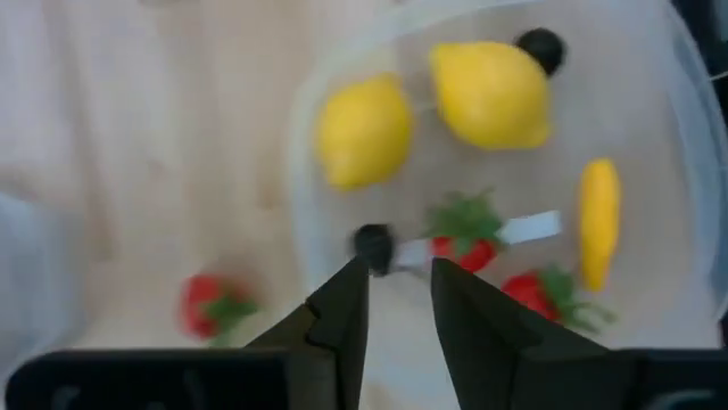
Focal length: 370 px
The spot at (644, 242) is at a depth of 19.8 cm.
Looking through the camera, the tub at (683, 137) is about 18.8 cm away.
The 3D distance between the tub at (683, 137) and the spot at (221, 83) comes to 24.7 cm.
